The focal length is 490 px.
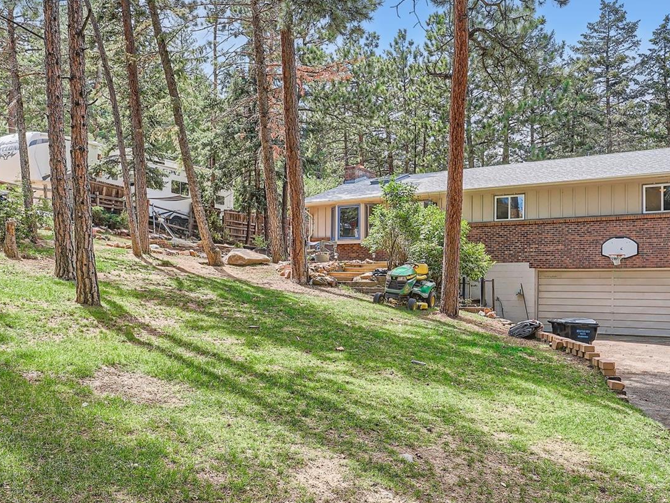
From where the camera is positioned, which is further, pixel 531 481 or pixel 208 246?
pixel 208 246

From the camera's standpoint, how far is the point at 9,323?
17.6 ft

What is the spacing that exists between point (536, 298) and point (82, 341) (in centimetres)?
1349

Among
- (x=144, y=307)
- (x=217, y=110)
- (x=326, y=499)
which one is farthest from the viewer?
(x=217, y=110)

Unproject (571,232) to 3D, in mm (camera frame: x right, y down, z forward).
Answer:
(7261, -559, 14869)

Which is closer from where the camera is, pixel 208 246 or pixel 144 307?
pixel 144 307

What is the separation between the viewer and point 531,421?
446 centimetres

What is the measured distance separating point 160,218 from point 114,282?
12.3 m

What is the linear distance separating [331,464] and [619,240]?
45.2 feet

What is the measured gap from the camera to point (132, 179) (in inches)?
800

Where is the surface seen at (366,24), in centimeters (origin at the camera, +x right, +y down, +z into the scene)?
(62, -437, 981)

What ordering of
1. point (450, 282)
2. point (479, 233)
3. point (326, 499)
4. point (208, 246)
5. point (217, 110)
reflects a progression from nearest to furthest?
1. point (326, 499)
2. point (450, 282)
3. point (208, 246)
4. point (479, 233)
5. point (217, 110)

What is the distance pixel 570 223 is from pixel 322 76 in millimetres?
8663

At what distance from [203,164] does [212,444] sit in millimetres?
23440

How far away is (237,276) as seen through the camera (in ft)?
38.4

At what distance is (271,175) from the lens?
14788 mm

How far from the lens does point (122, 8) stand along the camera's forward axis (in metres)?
12.1

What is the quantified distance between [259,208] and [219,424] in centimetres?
1919

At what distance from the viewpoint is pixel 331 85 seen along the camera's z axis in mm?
19397

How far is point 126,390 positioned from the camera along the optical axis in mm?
4113

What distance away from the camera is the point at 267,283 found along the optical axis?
1116 centimetres

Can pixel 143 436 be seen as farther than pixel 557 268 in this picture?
No

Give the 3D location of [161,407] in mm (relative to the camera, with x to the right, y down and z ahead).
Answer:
(-1339, 1213, 3842)
